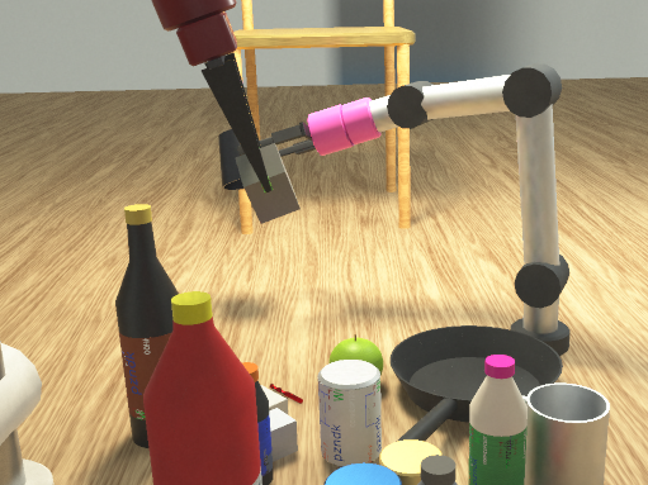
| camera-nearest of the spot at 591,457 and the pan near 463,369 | The spot at 591,457. |
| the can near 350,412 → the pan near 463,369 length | 30.6 centimeters. |
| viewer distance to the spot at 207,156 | 287.3 centimeters. |
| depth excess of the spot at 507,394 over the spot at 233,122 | 11.7 centimeters. |
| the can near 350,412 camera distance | 90.0 centimeters. |
